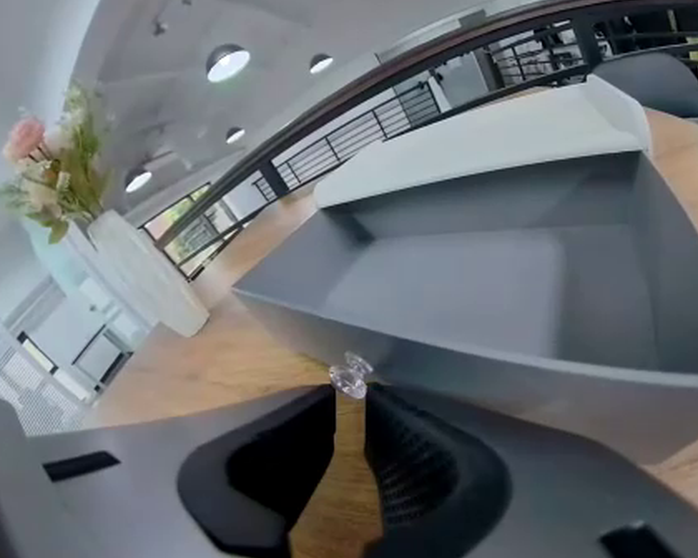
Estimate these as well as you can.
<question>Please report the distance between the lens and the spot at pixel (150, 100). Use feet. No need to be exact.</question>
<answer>10</answer>
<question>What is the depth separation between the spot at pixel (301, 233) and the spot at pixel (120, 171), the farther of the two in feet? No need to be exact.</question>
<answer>11</answer>
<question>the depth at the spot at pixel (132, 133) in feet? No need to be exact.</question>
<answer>11</answer>
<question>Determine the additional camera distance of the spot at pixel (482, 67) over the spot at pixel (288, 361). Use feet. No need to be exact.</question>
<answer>14</answer>
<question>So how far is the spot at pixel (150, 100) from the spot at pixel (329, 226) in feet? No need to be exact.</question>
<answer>17</answer>
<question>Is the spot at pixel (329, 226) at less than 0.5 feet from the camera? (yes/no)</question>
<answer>No.</answer>
